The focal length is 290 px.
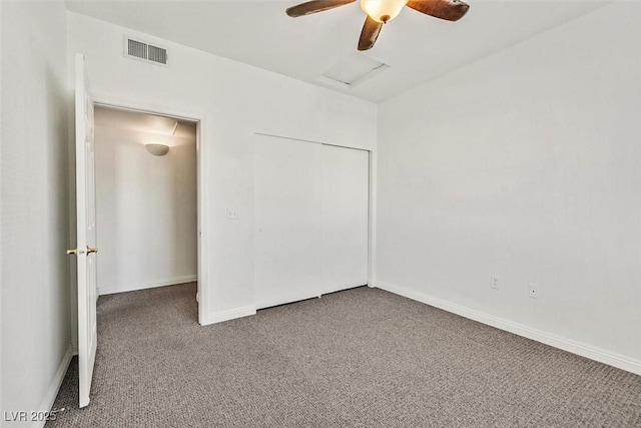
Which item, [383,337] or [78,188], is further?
[383,337]

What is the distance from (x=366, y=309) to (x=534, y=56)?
2877 millimetres

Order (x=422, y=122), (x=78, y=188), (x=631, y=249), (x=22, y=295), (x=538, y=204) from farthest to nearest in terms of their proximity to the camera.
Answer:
1. (x=422, y=122)
2. (x=538, y=204)
3. (x=631, y=249)
4. (x=78, y=188)
5. (x=22, y=295)

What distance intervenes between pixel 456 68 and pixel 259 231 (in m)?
2.74

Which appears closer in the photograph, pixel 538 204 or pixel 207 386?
pixel 207 386

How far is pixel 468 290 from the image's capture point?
308 centimetres

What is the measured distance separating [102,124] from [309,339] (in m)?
3.78

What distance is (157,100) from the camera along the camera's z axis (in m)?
2.58

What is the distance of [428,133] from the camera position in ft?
11.4

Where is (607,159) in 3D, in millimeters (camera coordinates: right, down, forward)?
(2140, -403, 2184)

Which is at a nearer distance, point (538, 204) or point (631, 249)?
point (631, 249)

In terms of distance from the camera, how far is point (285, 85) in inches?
130

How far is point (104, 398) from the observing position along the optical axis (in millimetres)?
1743

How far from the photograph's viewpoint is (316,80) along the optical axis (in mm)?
3400

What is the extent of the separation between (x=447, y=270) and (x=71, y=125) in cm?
373

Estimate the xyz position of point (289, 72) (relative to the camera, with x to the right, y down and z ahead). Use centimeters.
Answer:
(-34, -155, 321)

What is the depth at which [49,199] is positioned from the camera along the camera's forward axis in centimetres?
176

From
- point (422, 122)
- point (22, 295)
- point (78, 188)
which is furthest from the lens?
point (422, 122)

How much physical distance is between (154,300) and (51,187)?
2.16 metres

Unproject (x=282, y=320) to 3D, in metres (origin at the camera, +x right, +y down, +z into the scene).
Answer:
(-0.38, 1.07, 2.96)

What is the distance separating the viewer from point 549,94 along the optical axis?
2.47 m

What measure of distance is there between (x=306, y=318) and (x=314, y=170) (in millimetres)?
1715

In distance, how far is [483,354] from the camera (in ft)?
7.51
